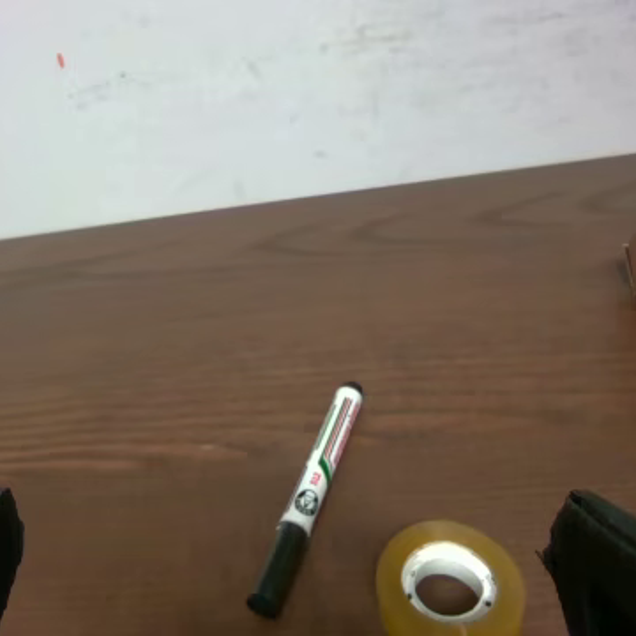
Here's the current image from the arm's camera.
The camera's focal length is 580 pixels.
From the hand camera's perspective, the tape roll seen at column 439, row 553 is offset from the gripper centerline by 11.5 cm down.
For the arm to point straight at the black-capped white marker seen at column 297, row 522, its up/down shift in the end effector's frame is 12.5 cm down.
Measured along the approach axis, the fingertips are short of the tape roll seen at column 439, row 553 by 9.6 cm.
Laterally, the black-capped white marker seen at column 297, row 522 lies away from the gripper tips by 0.9 cm to the right.
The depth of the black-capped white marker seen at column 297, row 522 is 26.0 cm.
